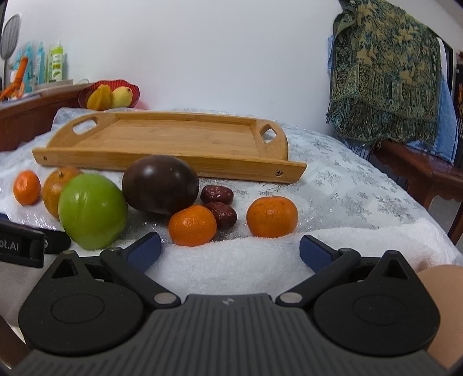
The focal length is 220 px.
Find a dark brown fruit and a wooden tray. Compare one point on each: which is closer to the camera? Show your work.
Dark brown fruit: pixel (161, 184), depth ≈ 15.0 cm
Wooden tray: pixel (222, 146), depth ≈ 31.8 cm
Comparison: 15.0 < 31.8
Answer: dark brown fruit
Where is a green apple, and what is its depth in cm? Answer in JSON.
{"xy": [92, 206], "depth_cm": 12.4}
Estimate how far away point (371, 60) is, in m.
0.55
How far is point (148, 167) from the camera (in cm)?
15.0
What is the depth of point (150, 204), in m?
0.15
